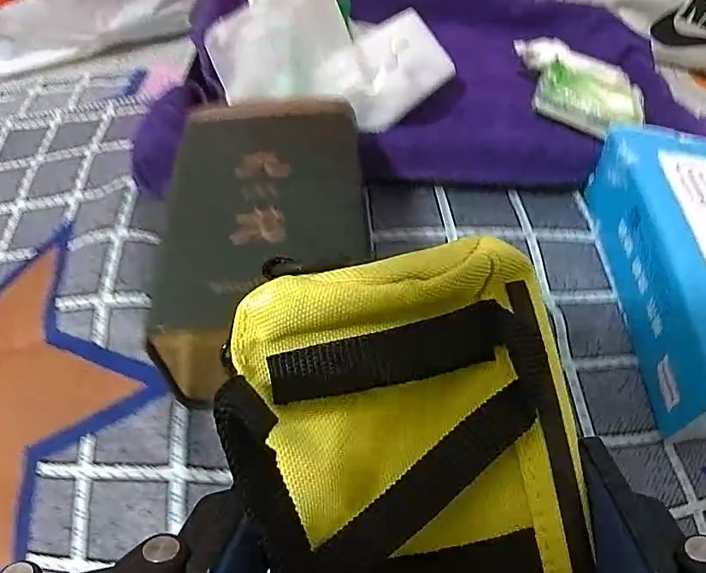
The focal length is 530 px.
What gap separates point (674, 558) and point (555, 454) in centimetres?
3.5

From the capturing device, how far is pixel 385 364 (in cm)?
10.7

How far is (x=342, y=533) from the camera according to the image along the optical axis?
0.091m

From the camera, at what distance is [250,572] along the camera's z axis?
0.282ft

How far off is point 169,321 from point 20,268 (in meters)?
0.148

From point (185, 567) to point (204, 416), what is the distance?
13.2 cm

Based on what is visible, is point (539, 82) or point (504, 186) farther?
point (539, 82)

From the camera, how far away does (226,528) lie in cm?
8.5

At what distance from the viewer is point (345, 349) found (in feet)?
0.351

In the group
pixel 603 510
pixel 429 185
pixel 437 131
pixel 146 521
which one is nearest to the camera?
pixel 603 510

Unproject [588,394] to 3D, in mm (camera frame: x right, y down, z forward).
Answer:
(104, 48, 214)

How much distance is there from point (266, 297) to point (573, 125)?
28.9cm

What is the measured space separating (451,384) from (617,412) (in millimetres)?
142

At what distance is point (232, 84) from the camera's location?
29.5 centimetres

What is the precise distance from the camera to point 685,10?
358mm

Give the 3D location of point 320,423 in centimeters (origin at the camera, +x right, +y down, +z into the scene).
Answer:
(-0.7, 2.7, 10.3)

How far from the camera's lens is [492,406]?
0.333ft

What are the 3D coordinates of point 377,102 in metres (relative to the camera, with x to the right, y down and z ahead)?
(0.011, -0.101, 0.275)

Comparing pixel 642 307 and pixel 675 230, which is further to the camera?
pixel 642 307

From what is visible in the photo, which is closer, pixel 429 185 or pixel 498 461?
pixel 498 461

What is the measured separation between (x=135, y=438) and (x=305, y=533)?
0.131 m

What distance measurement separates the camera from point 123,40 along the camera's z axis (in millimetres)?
351

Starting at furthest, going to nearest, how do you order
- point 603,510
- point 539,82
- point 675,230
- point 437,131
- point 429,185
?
1. point 539,82
2. point 429,185
3. point 437,131
4. point 675,230
5. point 603,510
